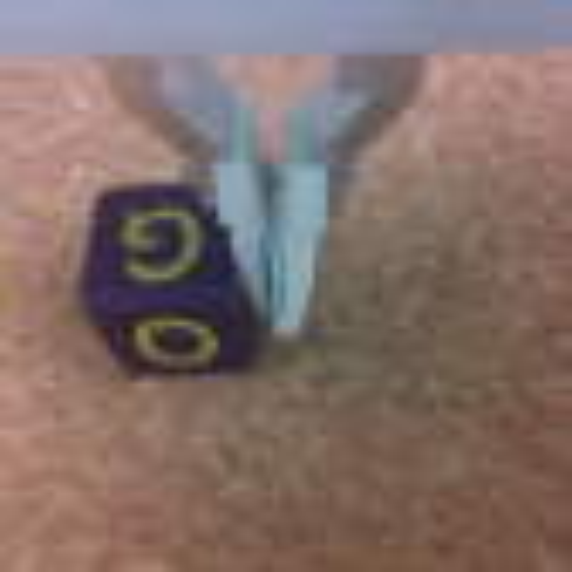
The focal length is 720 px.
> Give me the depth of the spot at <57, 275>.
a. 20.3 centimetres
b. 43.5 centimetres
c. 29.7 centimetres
a. 20.3 centimetres
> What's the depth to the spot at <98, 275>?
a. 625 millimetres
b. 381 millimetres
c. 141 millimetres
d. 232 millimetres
d. 232 millimetres
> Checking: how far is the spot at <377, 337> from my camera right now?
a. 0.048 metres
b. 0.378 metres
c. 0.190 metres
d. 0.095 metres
c. 0.190 metres
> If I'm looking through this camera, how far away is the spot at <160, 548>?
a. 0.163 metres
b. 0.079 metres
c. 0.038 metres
a. 0.163 metres
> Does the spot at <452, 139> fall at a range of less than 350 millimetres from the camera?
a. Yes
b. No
a. Yes
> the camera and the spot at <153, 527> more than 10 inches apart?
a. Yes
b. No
b. No
